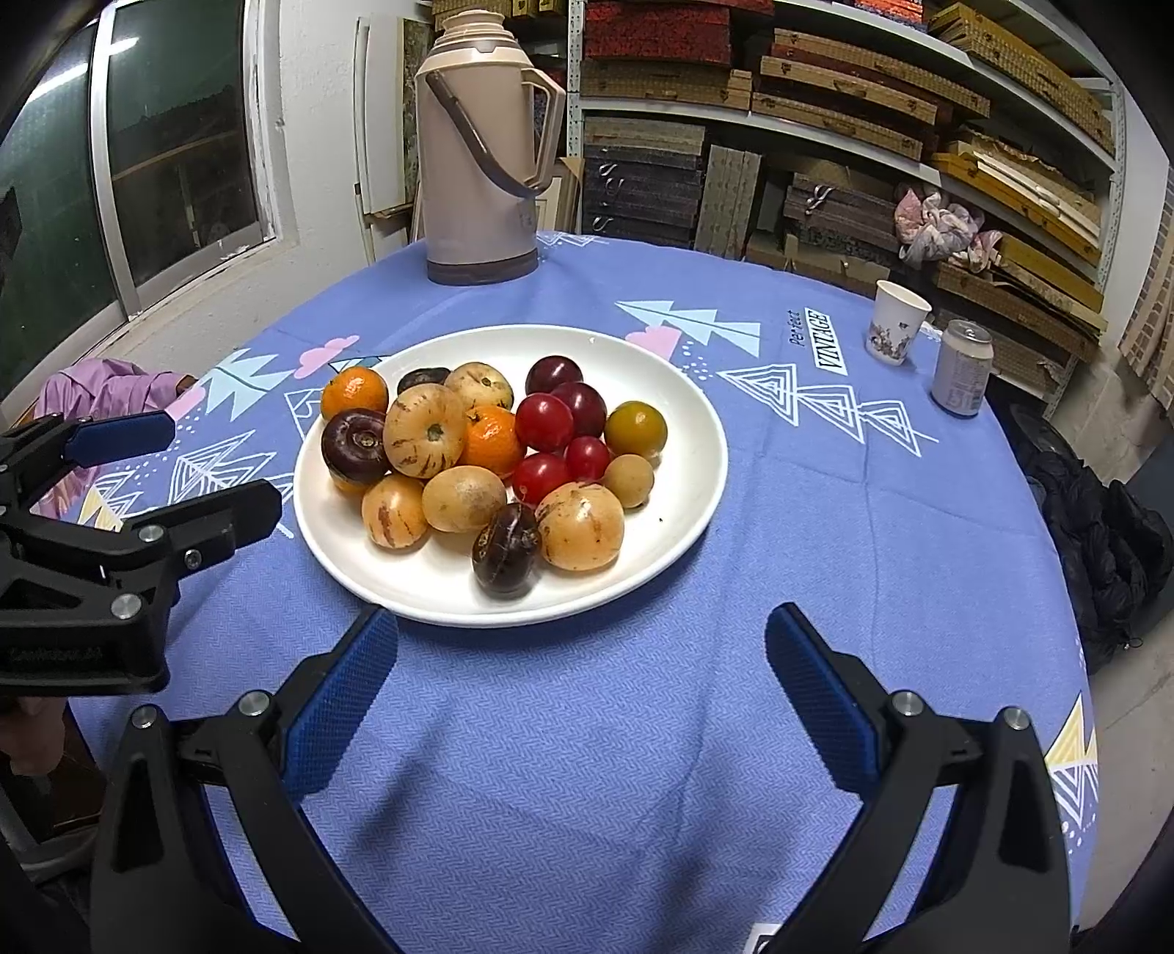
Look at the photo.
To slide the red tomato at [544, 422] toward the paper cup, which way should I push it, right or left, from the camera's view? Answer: Right
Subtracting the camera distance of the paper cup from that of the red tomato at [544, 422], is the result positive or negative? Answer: Negative
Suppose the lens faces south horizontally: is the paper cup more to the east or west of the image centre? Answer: West
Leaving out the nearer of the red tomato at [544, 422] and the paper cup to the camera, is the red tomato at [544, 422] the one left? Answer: No
